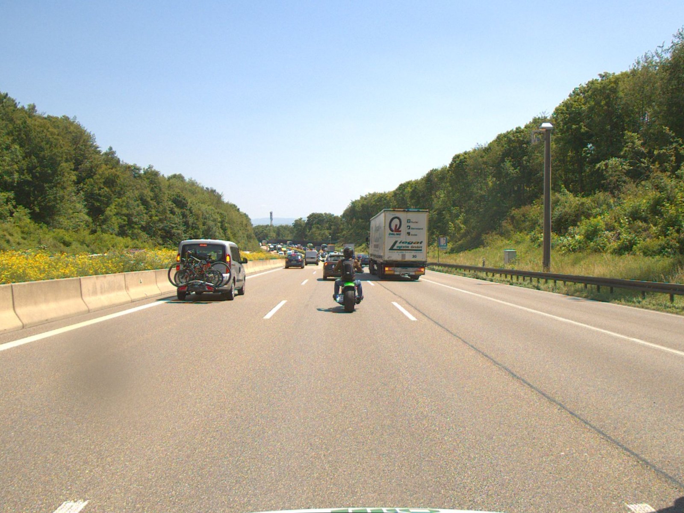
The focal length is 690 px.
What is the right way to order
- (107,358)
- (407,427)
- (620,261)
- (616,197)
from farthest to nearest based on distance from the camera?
1. (616,197)
2. (620,261)
3. (107,358)
4. (407,427)

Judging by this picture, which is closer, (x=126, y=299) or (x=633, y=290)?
(x=126, y=299)

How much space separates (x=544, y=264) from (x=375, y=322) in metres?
25.7

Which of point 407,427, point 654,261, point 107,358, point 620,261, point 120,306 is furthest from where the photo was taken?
point 620,261

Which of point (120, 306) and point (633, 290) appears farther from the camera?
point (633, 290)

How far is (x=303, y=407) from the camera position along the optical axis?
275 inches

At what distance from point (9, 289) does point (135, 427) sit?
840 cm

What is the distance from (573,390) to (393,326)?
6974mm

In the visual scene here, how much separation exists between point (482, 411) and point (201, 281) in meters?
14.8

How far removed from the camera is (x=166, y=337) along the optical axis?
12.3m

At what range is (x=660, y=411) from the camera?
6.74 meters

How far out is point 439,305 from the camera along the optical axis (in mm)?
20432

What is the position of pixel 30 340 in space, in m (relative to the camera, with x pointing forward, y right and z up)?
(11.65, -5.23, -1.35)

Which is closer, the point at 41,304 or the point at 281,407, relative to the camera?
the point at 281,407

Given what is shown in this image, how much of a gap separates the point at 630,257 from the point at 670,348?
23.5 meters

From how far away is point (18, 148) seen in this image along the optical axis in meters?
77.9

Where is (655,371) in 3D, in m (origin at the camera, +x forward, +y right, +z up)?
(9.26, 4.21, -1.48)

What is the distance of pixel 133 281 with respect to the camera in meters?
21.0

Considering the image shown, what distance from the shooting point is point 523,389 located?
7.88 meters

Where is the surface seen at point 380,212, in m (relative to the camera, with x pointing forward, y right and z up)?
(43.39, 2.42, 2.65)

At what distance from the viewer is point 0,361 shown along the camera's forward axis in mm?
9418

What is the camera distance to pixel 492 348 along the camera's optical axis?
11201 millimetres

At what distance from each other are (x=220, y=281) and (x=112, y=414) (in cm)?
1420
